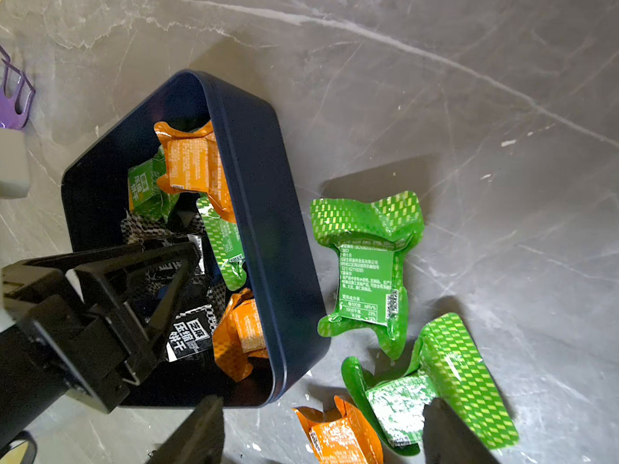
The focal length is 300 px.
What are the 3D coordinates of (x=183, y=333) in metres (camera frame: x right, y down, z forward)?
(-0.098, 0.074, 0.236)

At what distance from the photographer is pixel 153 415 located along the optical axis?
320 millimetres

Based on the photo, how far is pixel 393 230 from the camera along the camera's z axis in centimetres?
16.5

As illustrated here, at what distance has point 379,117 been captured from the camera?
183 mm

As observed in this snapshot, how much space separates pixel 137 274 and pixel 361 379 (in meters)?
0.149

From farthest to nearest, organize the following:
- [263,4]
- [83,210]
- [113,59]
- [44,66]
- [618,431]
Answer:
1. [44,66]
2. [113,59]
3. [83,210]
4. [263,4]
5. [618,431]

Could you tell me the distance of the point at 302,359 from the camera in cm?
17.5

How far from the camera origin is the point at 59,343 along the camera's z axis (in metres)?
0.142

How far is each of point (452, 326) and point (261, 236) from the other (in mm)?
114

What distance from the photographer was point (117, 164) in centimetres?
26.3

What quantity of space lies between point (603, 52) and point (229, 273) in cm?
23.5

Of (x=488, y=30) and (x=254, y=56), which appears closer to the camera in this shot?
(x=488, y=30)

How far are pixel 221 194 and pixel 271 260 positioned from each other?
0.063 m

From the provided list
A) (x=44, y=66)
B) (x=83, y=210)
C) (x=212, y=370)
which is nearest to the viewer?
(x=212, y=370)

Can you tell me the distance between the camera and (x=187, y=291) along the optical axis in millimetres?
243

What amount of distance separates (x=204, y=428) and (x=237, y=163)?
12.3 centimetres

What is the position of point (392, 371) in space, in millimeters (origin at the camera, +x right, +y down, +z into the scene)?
(53, 83, 189)

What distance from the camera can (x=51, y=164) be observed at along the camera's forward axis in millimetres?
390

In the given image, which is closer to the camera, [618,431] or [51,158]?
[618,431]

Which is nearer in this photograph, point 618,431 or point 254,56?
point 618,431

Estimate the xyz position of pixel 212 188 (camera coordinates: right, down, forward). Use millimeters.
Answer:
(-65, -27, 205)

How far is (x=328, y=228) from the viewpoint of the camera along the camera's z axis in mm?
184

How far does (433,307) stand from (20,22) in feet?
1.890
